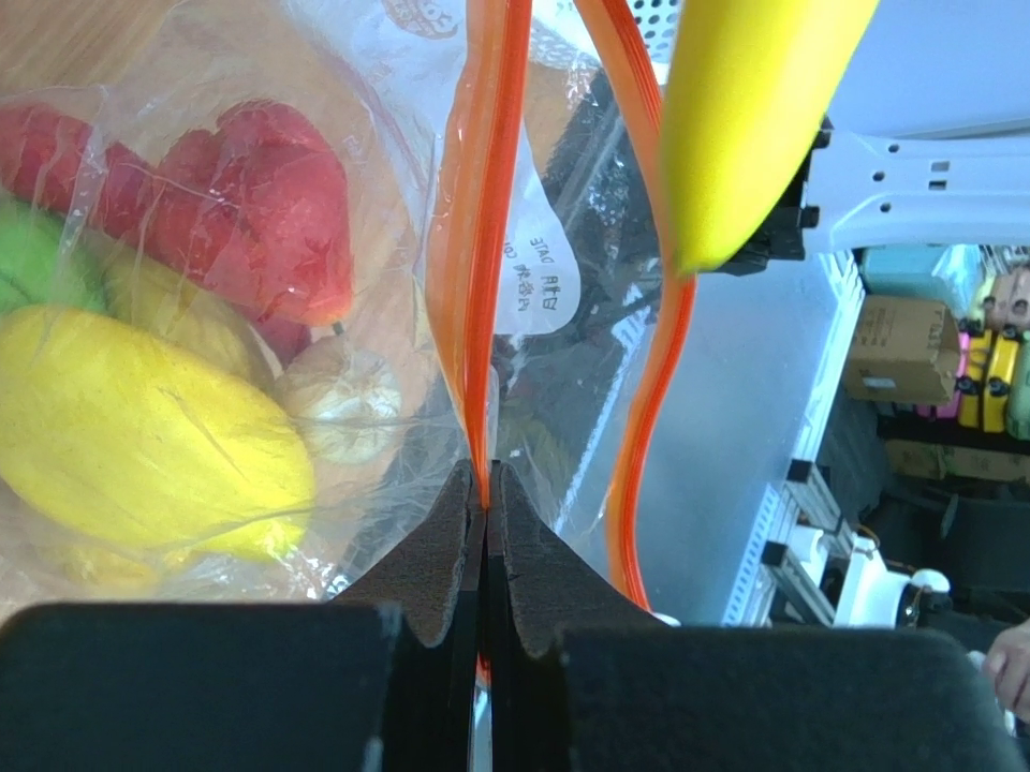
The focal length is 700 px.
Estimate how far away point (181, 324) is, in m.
0.227
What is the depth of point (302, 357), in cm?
25.5
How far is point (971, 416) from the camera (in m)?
3.530
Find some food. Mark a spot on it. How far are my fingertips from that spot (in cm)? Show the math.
Where the fingertips would meet: pixel (486, 481), depth ≈ 14.9 cm
Food: pixel (138, 443), depth ≈ 20.1 cm
Forward = object depth - fingertip depth = 20.1 - 14.9 = 5.2 cm
Right of the fingertips ≈ -10.1 cm
Down from the fingertips ≈ -0.4 cm
Straight-line distance = √(forward² + right² + down²) = √(5.2² + (-10.1)² + (-0.4)²) = 11.4 cm
